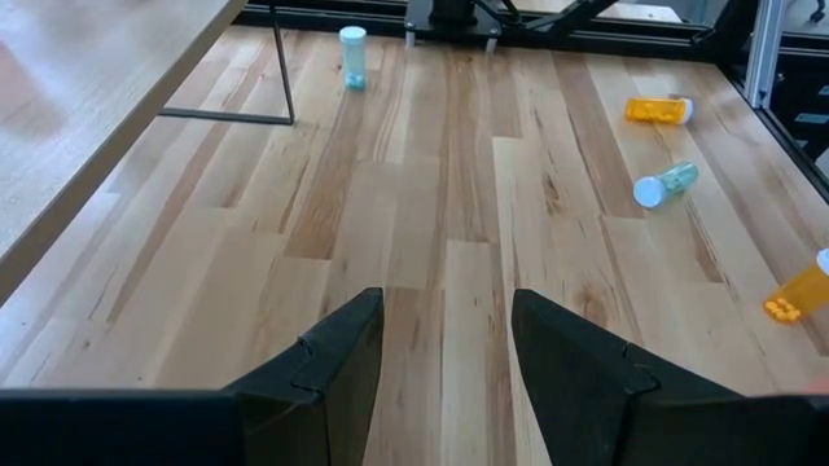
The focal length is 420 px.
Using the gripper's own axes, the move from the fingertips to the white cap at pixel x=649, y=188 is 194 mm right, 30 mm down and 265 mm forward.
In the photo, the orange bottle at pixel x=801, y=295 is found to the right of the gripper.
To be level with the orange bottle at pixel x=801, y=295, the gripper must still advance 168 mm.
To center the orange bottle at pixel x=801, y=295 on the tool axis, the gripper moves 263 mm right and 85 mm down.
